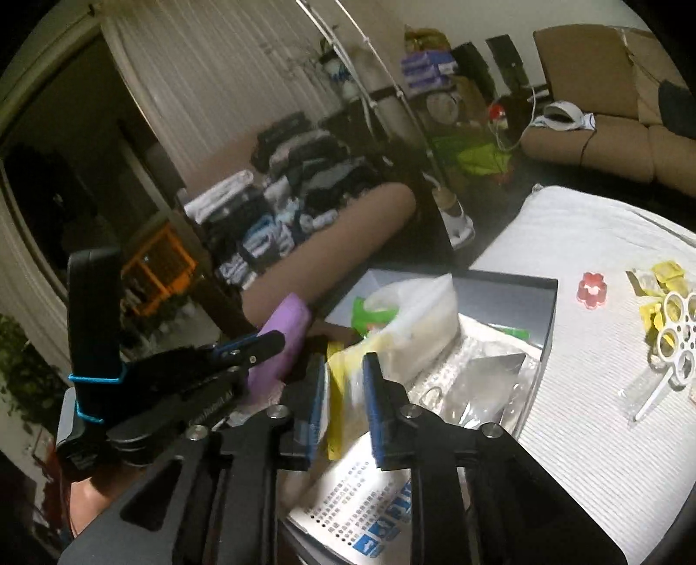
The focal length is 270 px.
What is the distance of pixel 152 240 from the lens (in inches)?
93.11

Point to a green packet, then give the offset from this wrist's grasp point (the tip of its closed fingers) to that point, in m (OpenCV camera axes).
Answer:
[370,316], offset (0.032, -0.005, 0.169)

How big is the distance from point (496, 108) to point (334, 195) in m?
1.064

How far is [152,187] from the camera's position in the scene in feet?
6.883

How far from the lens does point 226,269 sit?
2.750 ft

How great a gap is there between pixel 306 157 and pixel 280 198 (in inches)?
7.34

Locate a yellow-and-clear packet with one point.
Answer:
(344, 383)

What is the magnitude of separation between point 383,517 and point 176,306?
312.1 cm

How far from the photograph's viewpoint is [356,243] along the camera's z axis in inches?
33.17

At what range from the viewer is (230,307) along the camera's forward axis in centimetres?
74.1

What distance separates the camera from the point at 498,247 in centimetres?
44.9

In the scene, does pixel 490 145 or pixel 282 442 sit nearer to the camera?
pixel 282 442

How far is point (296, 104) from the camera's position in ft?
3.962

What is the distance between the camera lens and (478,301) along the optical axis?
27.6cm

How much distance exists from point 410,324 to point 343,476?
148mm

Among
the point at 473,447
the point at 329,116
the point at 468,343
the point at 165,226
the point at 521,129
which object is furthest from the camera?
the point at 165,226

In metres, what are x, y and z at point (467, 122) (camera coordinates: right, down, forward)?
(0.721, -0.952, 1.191)

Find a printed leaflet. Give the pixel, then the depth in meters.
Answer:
(361, 509), 0.170 meters

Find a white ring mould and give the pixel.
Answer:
[677, 343]

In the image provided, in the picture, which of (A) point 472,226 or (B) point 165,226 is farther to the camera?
(B) point 165,226

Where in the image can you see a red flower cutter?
(592, 290)

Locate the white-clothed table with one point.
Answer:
(587, 426)

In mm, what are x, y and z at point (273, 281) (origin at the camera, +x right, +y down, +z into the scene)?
(-209, -22, 813)
